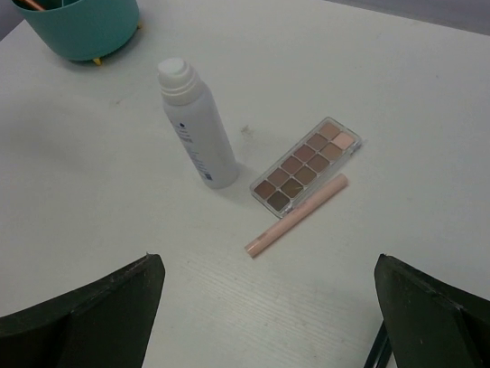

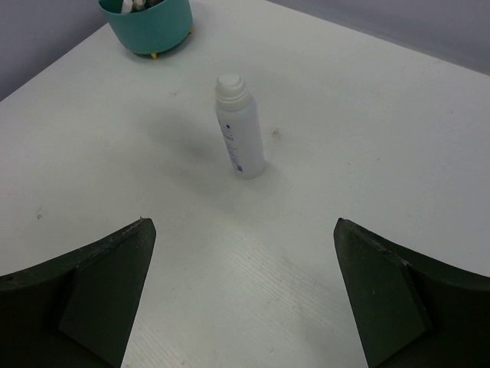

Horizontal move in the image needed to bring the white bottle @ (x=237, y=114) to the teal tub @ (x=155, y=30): left.
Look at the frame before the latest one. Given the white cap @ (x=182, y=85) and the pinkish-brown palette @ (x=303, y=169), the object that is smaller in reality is the white cap.
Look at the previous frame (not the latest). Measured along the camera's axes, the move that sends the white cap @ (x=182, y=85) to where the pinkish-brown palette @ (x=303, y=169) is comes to 10.5 cm right, 5.1 cm down and 11.5 cm forward.
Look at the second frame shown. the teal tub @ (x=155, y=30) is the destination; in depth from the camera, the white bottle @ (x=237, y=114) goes farther
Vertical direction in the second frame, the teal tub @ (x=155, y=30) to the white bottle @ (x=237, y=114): down.
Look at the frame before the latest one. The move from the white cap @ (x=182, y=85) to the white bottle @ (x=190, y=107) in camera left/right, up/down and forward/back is 0.3 cm right, 1.3 cm down and 1.5 cm forward.
